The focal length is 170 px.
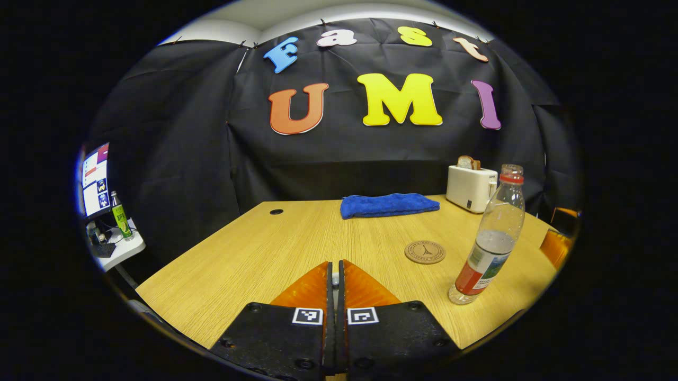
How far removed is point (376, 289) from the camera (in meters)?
0.095

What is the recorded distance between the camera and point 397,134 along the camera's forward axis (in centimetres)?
59.1

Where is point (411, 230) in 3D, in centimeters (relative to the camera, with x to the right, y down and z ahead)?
(18.2, 10.8, 38.2)

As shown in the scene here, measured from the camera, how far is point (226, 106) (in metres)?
0.669

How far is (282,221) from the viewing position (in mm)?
491

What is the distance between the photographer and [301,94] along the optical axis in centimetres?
65.7

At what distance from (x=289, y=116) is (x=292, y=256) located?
676 millimetres

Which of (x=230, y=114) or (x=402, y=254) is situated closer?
(x=402, y=254)

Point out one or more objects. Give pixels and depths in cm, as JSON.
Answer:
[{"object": "coaster", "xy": [425, 251], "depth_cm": 27.7}, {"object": "table", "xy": [264, 248], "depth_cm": 32.5}]

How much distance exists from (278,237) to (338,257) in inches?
6.77

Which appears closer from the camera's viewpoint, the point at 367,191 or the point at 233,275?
the point at 233,275

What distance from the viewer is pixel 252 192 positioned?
0.795 meters

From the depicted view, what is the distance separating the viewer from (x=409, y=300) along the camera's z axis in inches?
6.55

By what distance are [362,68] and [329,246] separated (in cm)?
81.0

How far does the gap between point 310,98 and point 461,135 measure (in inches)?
27.26

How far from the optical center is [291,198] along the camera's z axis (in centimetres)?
75.4

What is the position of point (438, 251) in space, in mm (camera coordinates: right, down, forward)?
(196, 131, 269)

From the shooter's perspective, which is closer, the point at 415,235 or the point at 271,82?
the point at 415,235
